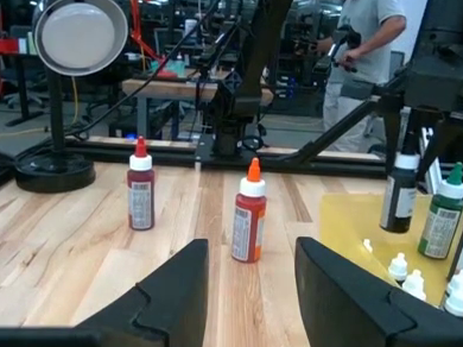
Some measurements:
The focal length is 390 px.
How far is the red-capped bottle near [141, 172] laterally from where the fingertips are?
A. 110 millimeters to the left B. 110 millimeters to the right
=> A. 110 millimeters to the left
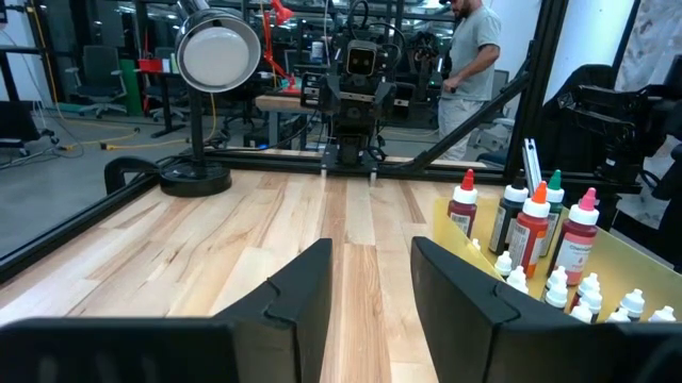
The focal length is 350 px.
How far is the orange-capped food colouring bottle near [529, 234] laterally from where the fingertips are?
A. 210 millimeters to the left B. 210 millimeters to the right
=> B. 210 millimeters to the right
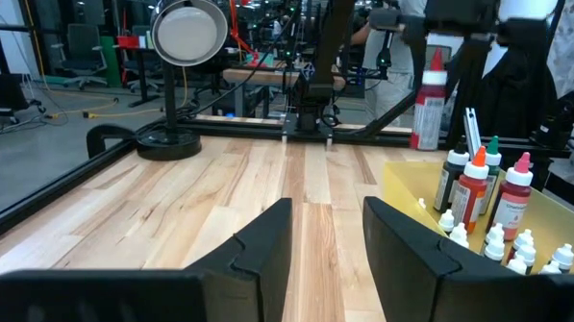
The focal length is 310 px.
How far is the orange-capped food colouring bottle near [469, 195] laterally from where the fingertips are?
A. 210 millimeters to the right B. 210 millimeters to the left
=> A. 210 millimeters to the right
